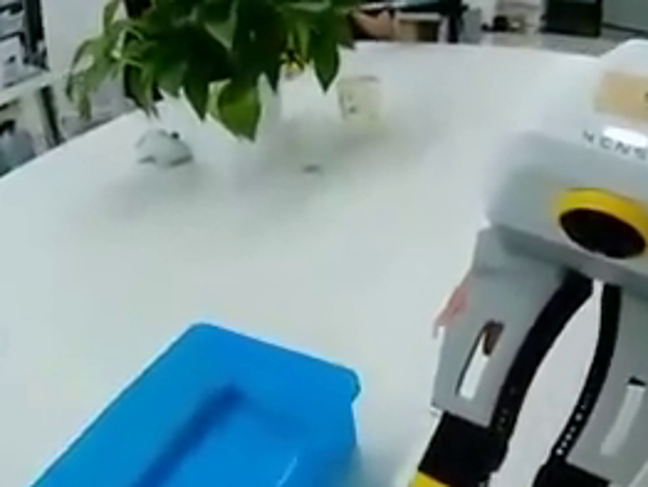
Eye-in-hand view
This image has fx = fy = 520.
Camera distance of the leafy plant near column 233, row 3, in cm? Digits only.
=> 53.9
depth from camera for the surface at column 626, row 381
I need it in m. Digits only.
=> 0.135
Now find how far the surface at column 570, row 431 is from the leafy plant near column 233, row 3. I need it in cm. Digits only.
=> 54.6
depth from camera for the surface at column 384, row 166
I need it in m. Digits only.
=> 0.674
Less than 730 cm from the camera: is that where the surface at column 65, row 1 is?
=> Yes
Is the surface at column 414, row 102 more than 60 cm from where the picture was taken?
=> Yes
